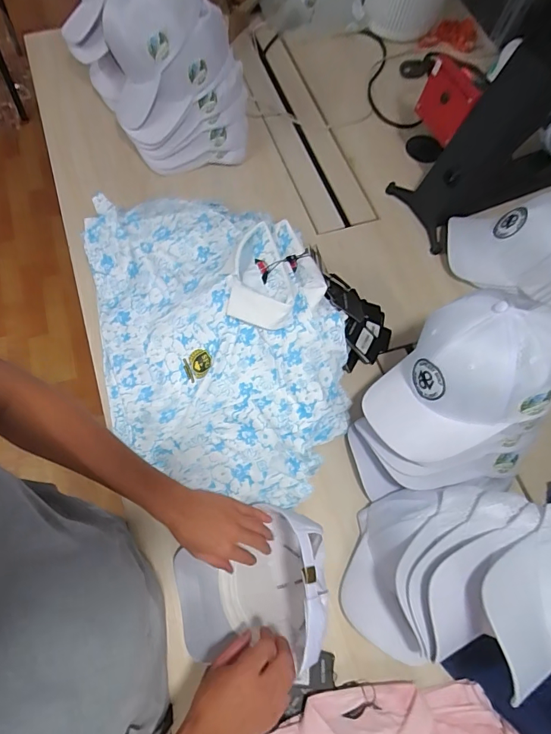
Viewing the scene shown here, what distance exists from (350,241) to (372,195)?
0.149 meters

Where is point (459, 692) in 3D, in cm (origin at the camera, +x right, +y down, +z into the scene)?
(26.2, 47.8, 58.8)

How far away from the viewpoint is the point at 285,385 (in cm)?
65.4

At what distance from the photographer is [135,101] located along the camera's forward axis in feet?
2.883

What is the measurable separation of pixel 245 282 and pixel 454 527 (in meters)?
0.452

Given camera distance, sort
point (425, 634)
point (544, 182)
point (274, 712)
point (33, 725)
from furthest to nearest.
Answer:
point (544, 182)
point (425, 634)
point (274, 712)
point (33, 725)

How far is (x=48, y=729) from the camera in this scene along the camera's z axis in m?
0.217

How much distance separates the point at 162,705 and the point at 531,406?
1.889ft

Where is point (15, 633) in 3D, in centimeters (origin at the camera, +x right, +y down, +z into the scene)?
(-17.8, 18.2, 23.6)

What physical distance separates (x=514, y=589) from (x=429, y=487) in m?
0.181

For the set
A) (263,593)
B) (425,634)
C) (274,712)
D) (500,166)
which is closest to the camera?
(274,712)

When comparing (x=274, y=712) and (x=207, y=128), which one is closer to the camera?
(x=274, y=712)

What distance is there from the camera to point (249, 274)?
66.5cm

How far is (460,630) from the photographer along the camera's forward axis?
20.26 inches

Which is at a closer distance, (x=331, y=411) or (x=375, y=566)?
(x=375, y=566)

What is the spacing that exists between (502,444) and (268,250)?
445 mm

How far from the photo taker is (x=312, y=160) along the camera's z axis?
3.707 feet

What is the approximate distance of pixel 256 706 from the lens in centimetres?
41.2

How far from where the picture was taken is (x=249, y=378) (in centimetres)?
66.6

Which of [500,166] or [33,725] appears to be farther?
[500,166]

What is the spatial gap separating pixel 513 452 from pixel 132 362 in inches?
23.64

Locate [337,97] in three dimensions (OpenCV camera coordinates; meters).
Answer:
(0.126, -0.623, 1.104)

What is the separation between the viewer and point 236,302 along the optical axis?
0.651 metres
